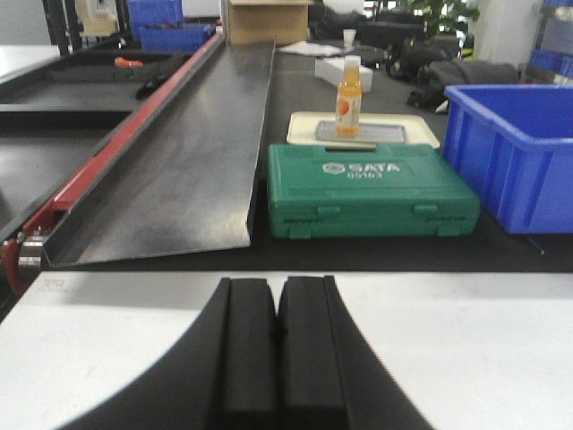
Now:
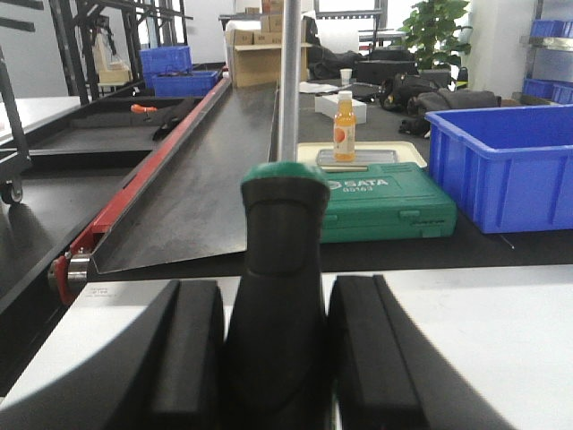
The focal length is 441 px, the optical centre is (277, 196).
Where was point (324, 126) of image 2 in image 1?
[325, 93]
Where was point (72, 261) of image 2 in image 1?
[24, 244]
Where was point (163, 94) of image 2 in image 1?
[150, 48]
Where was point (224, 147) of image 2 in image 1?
[212, 113]
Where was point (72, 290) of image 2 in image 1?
[23, 279]
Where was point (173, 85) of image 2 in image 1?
[161, 38]
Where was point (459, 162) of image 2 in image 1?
[484, 148]
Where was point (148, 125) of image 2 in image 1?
[131, 82]
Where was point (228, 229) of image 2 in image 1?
[211, 218]
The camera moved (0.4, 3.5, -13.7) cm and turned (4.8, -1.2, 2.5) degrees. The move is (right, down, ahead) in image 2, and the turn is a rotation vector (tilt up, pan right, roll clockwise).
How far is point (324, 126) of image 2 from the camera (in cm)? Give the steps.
Same point in image 1: (325, 93)
Lens distortion: small
Corrected for the turn = (325, 93) rotated by (-4.8, 1.2, -2.5) degrees = (330, 129)
Shift in x = 330 - 324 = 6 px, too small to triangulate
Depth ≈ 175.9 cm
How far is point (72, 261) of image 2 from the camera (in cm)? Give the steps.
Same point in image 1: (24, 244)
Lens distortion: small
Corrected for the turn = (24, 244) rotated by (-4.8, 1.2, -2.5) degrees = (36, 292)
Shift in x = 36 - 72 = -36 px
Pixels from centre = 36 - 277 = -241 px
Depth = (focal length · move right - pixels from centre · move ahead) / shift = (441 · 0.4 - (-241) · (-13.7)) / (-36) = (176.4 - 3301.7) / (-36) = -3125.3 / (-36) = 86.8 cm
